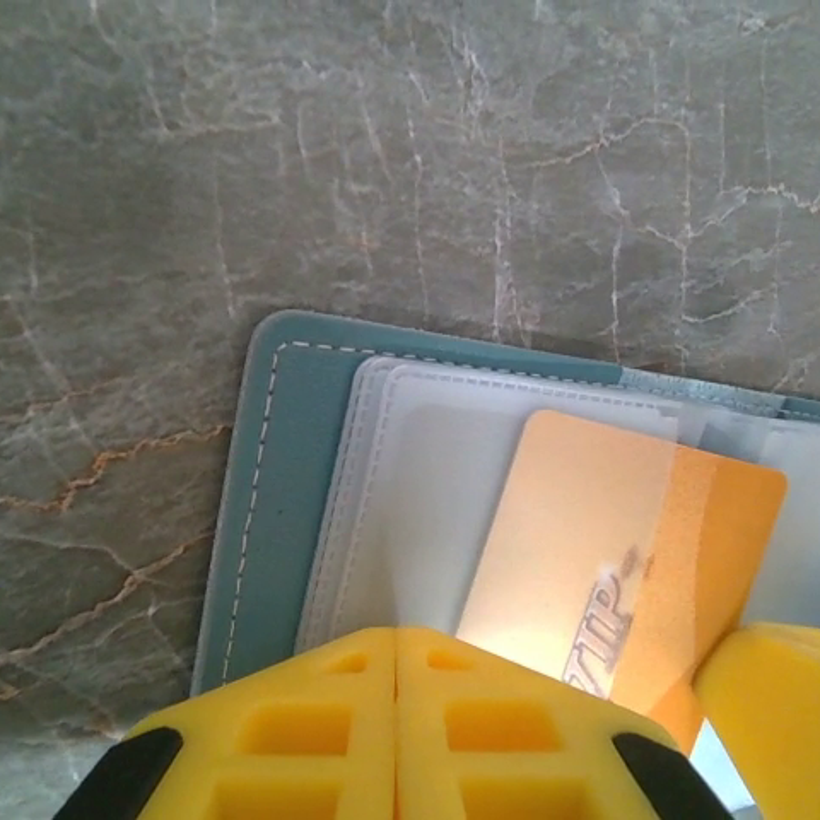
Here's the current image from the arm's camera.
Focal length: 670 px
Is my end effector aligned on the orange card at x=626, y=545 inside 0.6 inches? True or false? false
